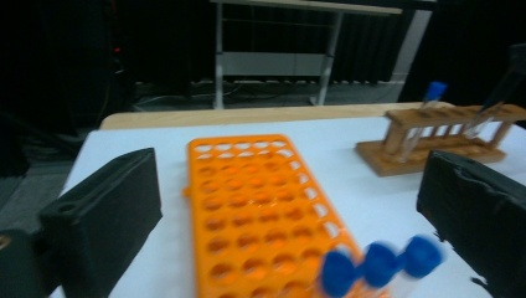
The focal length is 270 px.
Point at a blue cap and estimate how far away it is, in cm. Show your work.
Position in the image: (339, 276)
Opposite edges: (321, 273), (355, 273)
Size in the image = 355 - 321 = 34 px
Actual size ~ 1.4 cm
Distance = focal length * actual size / size in the image = 270 * 1.4 / 34 = 11.1 cm
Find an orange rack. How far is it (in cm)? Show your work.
Position in the image: (267, 224)
Opposite edges: (193, 221), (335, 213)
Size in the image = sqrt((335 - 193)**2 + (221 - 213)**2) = 142 px
Actual size ~ 12.3 cm
Distance = focal length * actual size / size in the image = 270 * 12.3 / 142 = 23.4 cm
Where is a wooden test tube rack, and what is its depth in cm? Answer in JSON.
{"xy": [448, 119], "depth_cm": 34.7}
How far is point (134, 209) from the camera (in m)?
0.074
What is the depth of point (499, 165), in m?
0.422
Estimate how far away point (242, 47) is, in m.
1.987
